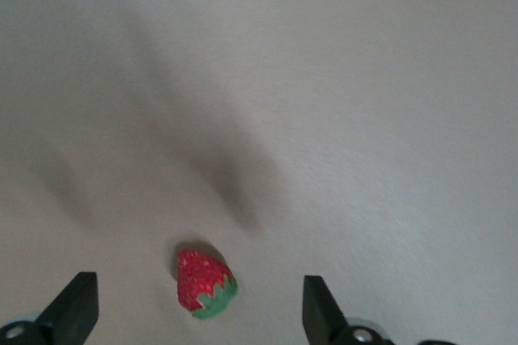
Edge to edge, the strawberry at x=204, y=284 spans 3 cm.
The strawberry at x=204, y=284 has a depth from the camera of 19 cm.
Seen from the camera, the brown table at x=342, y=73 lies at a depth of 18 cm.
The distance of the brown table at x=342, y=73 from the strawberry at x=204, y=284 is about 13 cm.
